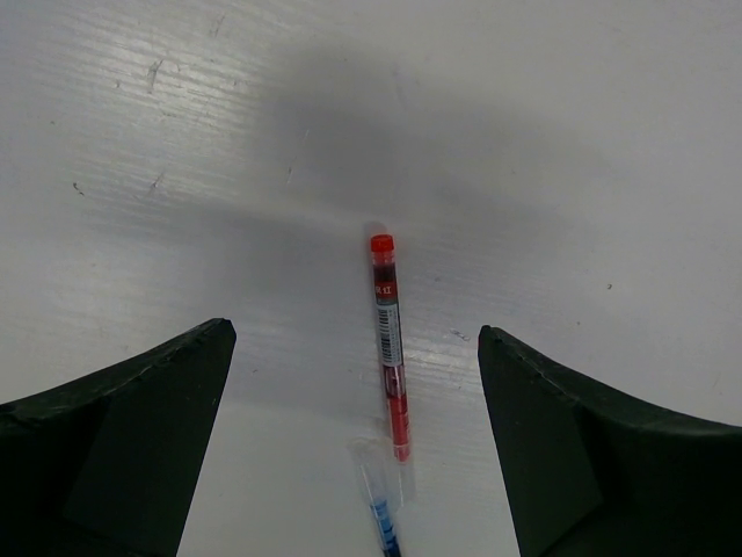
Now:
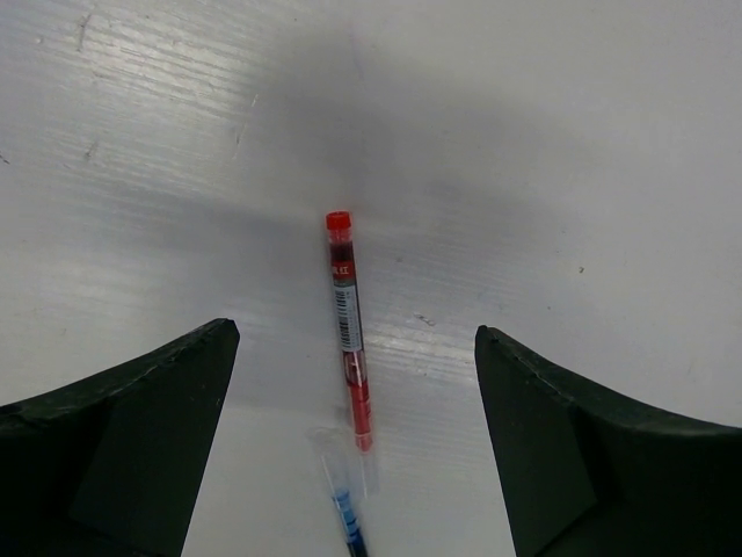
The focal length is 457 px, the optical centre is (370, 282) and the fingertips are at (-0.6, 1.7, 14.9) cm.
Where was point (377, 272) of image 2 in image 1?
[417, 291]
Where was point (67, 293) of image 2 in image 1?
[130, 312]
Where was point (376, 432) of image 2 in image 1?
[413, 443]
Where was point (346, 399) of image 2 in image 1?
[385, 411]
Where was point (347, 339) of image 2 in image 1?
[388, 354]
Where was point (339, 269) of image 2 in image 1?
[382, 289]
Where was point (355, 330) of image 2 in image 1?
[396, 346]
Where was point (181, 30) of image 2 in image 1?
[241, 72]
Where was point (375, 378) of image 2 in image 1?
[413, 392]
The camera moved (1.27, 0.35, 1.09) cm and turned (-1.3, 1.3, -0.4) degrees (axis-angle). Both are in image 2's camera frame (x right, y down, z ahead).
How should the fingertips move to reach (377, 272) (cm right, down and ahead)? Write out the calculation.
In image 1: (417, 291)
Lens distortion: small
With the camera's turn undone = (417, 291) rotated by (1.3, -1.3, 0.4) degrees = (407, 281)
Shift in x = 407 - 377 = 30 px
Pixels from centre = 407 - 370 = 37 px
Depth = (focal length × move right - pixels from centre × move ahead) / shift = (457 × 1.27 - 37 × 1.09) / 30 = (580.39 - 40.33) / 30 = 540.06 / 30 = 18.0 cm
Right of the camera = (x - centre x) × depth / focal length = (377 - 370) × 18.0 / 457 = 0.3 cm
Down from the camera = (y - centre y) × depth / focal length = (272 - 282) × 18.0 / 457 = -0.4 cm
From the fingertips = (right, down, depth) - fingertips = (0.3, -0.4, 18.0) - (-0.6, 1.7, 14.9) = (0.9, -2.1, 3.1) cm
Is that point where the fingertips would close? no
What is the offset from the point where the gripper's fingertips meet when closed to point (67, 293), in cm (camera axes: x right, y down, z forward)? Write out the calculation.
In image 1: (130, 312)
Lens distortion: small
With the camera's turn undone = (130, 312) rotated by (1.3, -1.3, 0.4) degrees = (117, 300)
Shift in x = 117 - 67 = 50 px
Pixels from centre = 117 - 370 = -253 px
Depth = (focal length × move right - pixels from centre × move ahead) / shift = (457 × 1.27 - (-253) × 1.09) / 50 = (580.39 - (-275.77)) / 50 = 856.16 / 50 = 17.1 cm
Right of the camera ≈ -11.5 cm
Down from the camera ≈ 0.4 cm
From the fingertips = (right, down, depth) - fingertips = (-11.5, 0.4, 17.1) - (-0.6, 1.7, 14.9) = (-10.9, -1.3, 2.2) cm
Is that point where the fingertips would close? no
